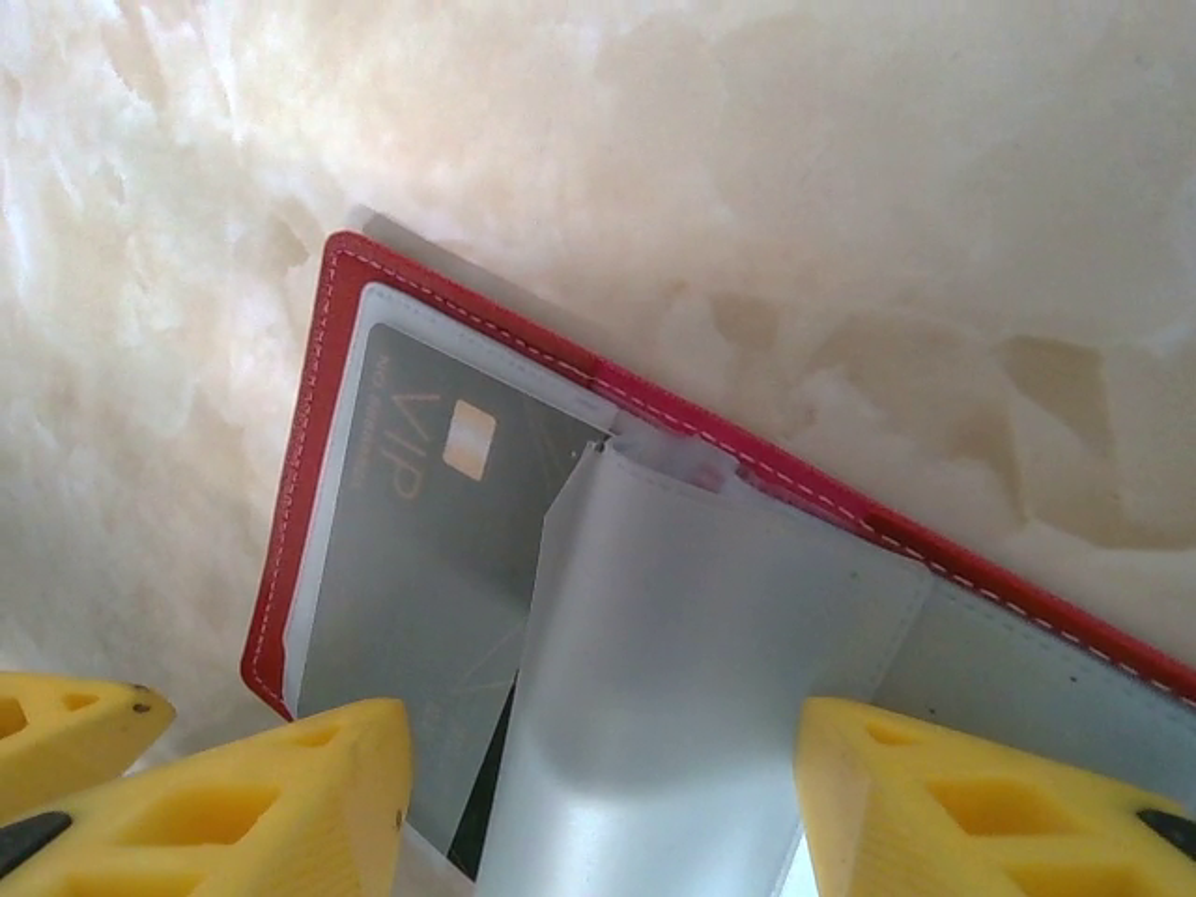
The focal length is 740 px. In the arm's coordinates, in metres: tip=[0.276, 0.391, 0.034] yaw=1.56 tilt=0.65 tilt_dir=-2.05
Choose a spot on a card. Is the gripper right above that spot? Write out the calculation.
Card: at (412, 542)
Going straight down, the gripper lands at: (643, 701)
Gap right in the image ~ -0.047 m
Gap up in the image ~ 0.014 m
Image right, in the arm's axes = (cos(yaw), sin(yaw)) = (cos(1.56), sin(1.56)) = (0.011, 1.000)
Image up, in the arm's axes = (-sin(yaw), cos(yaw)) = (-1.000, 0.011)
Move = gap right * image right + gap up * image up = -0.047 * (0.011, 1.000) + 0.014 * (-1.000, 0.011) = (-0.015, -0.047) m
Target = tip + move = (0.276, 0.391) + (-0.015, -0.047) = (0.261, 0.344) m
Length of the move = sqrt((-0.015)**2 + (-0.047)**2) = 0.049 m
Lined up (within 0.02 m)? 0.049 >= 0.02, so no
